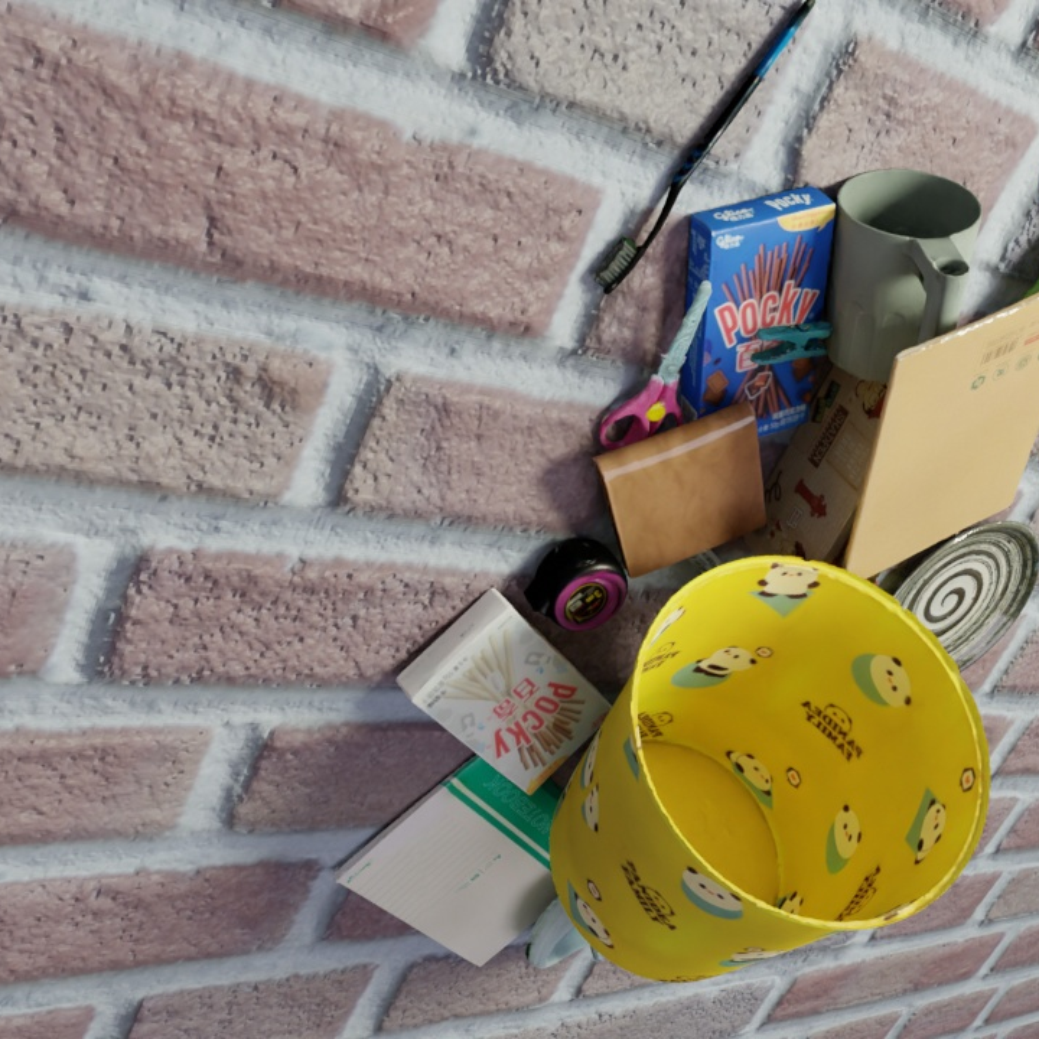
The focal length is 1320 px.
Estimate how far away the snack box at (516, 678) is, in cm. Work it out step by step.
Edges: (441, 633), (566, 760)
Real span parallel to the image plane ≈ 11.8 cm
Span in the image = sqrt((566 - 441)^2 + (760 - 633)^2) = 178 px
Distance from the camera = focal length * real span / span in the image = 1320 * 11.8 / 178 = 87.5 cm
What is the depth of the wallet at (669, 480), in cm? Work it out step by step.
Edges: (611, 518), (761, 463)
Real span parallel to the image plane ≈ 10.0 cm
Span in the image = sqrt((761 - 611)^2 + (518 - 463)^2) = 160 px
Distance from the camera = focal length * real span / span in the image = 1320 * 10.0 / 160 = 82.5 cm
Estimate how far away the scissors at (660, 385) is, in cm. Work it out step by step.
Edges: (711, 285), (597, 442)
Real span parallel to the image plane ≈ 11.4 cm
Span in the image = sqrt((711 - 597)^2 + (442 - 285)^2) = 194 px
Distance from the camera = focal length * real span / span in the image = 1320 * 11.4 / 194 = 77.6 cm
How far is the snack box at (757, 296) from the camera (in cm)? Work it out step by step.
Edges: (783, 190), (763, 437)
Real span parallel to the image plane ≈ 14.9 cm
Span in the image = sqrt((783 - 763)^2 + (437 - 190)^2) = 248 px
Distance from the camera = focal length * real span / span in the image = 1320 * 14.9 / 248 = 79.3 cm
